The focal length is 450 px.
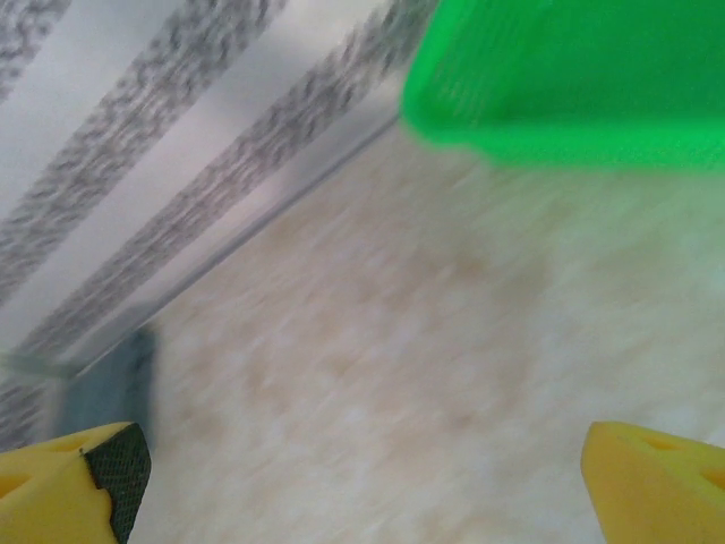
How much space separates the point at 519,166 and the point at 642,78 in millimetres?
113

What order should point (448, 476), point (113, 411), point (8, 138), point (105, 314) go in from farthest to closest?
point (105, 314) > point (113, 411) > point (8, 138) > point (448, 476)

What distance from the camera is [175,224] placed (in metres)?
0.633

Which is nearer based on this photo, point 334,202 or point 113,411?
point 334,202

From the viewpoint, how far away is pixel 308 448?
43.4 centimetres

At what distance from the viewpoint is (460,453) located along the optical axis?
341 millimetres

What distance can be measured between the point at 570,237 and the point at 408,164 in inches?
8.10

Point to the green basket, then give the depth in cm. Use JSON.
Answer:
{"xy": [566, 69], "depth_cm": 40.3}

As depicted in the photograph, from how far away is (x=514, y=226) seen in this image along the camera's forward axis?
384mm

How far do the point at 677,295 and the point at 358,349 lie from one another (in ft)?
0.876

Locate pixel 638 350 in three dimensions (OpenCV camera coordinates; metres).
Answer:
(0.183, 0.049, 0.293)

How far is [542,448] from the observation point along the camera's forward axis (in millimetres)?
307

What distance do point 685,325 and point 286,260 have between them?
421 mm

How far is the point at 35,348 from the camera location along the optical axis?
0.798 meters

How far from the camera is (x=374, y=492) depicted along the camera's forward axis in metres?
0.374

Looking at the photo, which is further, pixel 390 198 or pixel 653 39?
pixel 390 198

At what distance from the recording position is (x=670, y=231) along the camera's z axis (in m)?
0.307

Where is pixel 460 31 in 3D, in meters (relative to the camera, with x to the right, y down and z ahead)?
(0.089, -0.223, 0.401)
